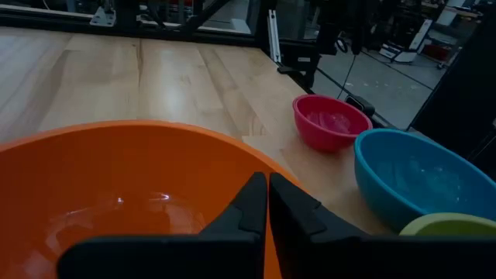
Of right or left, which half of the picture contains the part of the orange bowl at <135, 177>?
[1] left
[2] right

1

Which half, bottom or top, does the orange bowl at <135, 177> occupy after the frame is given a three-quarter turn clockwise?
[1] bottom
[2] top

1

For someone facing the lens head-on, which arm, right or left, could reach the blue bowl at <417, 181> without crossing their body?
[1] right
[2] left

2

